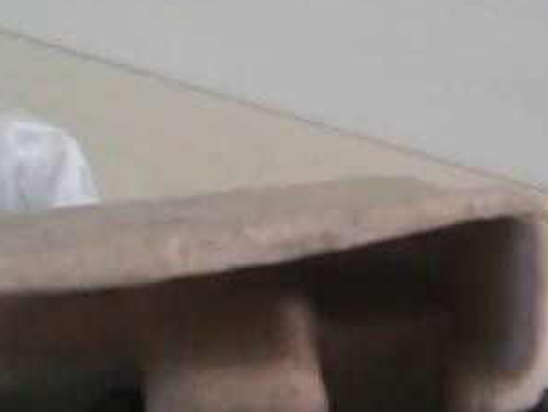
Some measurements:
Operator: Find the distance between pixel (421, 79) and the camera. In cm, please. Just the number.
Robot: 50.9
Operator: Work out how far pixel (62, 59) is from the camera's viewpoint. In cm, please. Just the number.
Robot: 67.1
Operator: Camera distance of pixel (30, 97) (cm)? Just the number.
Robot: 64.5
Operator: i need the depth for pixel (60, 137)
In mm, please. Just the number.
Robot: 254
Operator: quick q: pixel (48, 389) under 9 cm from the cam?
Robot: no
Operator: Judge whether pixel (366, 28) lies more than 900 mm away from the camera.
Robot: no
